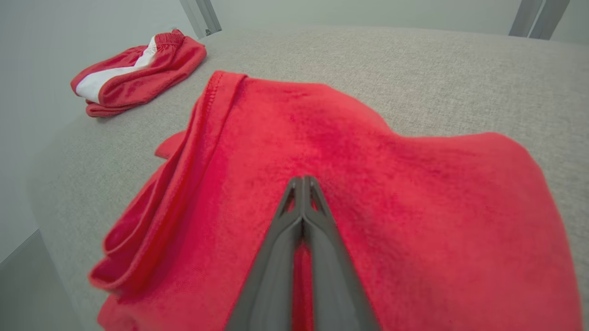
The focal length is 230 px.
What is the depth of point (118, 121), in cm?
30.0
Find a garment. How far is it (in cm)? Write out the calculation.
Pixel: (119, 83)
Edges: (86, 99), (201, 44)
Size in pixels = √((201 − 86)² + (99 − 44)²) = 127 px
True size ≈ 17.6 cm
Distance = focal length × true size ÷ size in pixels = 230 × 17.6 ÷ 127 = 31.9 cm
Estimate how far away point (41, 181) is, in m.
0.282
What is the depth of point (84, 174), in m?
0.252
